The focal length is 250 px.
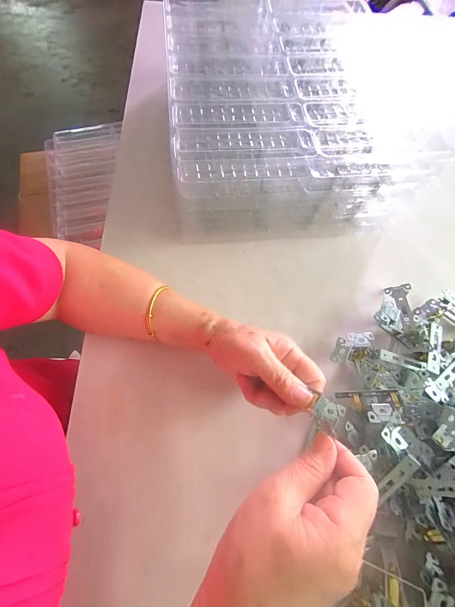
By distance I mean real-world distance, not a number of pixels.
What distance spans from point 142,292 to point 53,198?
660 millimetres

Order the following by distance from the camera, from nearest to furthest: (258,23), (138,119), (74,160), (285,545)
1. (285,545)
2. (258,23)
3. (138,119)
4. (74,160)

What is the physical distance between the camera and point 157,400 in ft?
1.06

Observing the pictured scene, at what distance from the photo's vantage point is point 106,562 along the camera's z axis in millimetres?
271

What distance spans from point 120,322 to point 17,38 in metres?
2.66

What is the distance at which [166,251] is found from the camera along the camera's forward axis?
38.9 centimetres

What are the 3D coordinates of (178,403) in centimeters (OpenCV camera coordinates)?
(-6.2, 12.4, 32.2)

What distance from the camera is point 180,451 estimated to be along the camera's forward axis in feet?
1.00

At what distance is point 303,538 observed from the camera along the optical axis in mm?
161

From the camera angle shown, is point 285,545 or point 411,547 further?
point 411,547

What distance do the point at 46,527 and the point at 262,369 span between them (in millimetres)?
201

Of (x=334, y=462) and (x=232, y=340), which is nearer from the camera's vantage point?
(x=334, y=462)

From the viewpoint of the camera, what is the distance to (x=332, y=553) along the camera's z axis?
0.511 ft

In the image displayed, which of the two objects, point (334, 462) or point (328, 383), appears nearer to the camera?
point (334, 462)

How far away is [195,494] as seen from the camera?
290 mm

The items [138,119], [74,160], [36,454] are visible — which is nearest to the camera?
[36,454]

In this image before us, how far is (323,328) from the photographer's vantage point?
362mm

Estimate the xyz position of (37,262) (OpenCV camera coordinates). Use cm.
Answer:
(-19.9, -4.3, 25.9)

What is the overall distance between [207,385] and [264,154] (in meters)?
0.32

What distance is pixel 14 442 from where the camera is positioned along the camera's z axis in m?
0.18

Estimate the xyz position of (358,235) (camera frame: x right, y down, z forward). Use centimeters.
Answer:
(21.7, -11.6, 42.6)

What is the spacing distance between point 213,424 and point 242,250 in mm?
253

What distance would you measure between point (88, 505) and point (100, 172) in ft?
2.55
